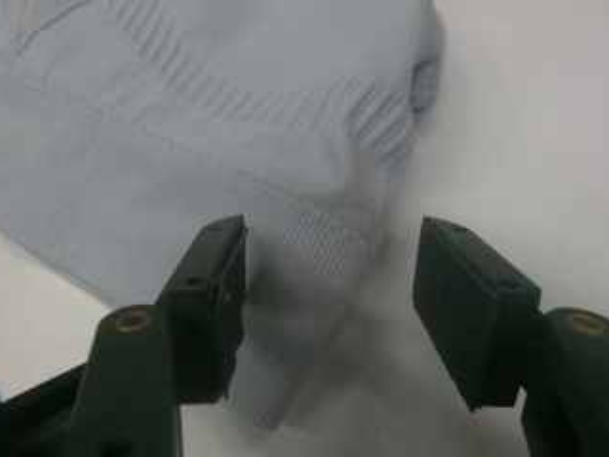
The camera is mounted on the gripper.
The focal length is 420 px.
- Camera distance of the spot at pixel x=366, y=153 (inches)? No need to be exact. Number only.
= 5
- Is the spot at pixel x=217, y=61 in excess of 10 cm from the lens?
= yes
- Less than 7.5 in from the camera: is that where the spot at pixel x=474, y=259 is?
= yes
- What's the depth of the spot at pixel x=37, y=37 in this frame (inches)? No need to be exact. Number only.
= 7
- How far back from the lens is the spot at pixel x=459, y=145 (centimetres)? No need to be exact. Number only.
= 15
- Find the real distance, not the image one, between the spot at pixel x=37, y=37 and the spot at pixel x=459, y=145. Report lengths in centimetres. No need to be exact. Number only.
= 18
